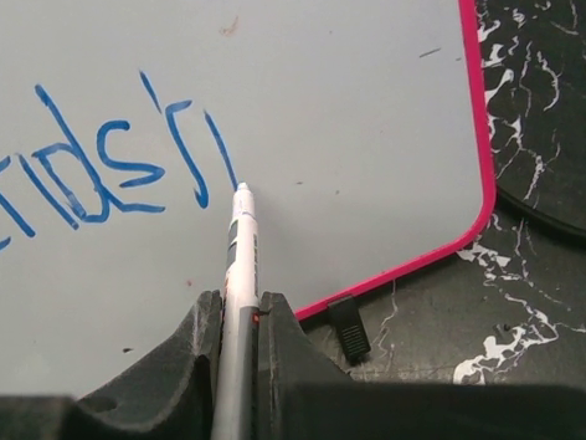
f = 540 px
(1) What's the depth of the surface at (381, 102) in this frame? Answer in inches. Leave out the unit.
Solution: 8.2
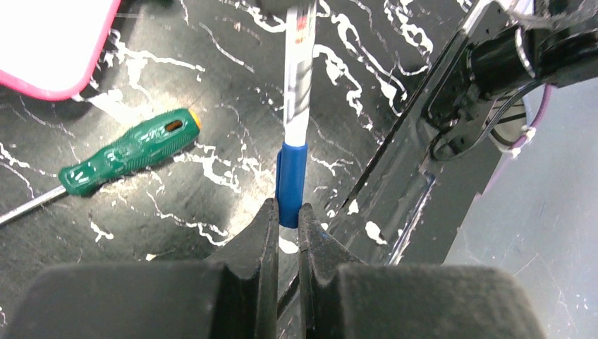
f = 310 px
(2) What's the depth of the surface at (476, 205) in this frame? Answer in inches. Leave out the unit.
Solution: 12.9
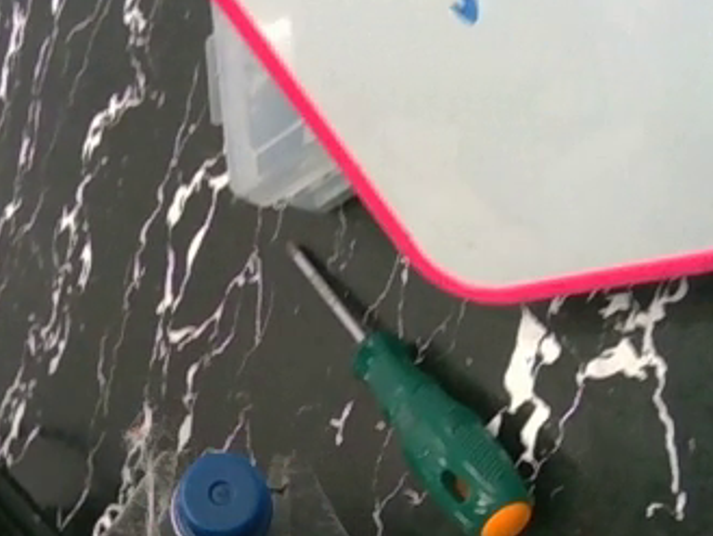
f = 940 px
(3) What's the depth of the surface at (250, 103) in this frame? Answer in inches. Leave out the unit.
Solution: 13.9
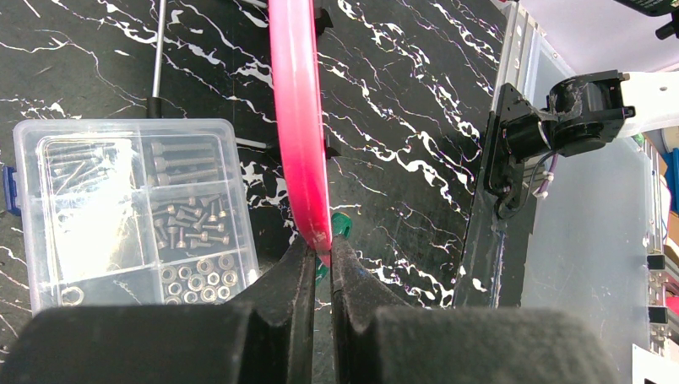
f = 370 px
(4) What's the depth of the surface at (580, 213) in this frame? Answer in inches. Leave out the unit.
Solution: 25.0
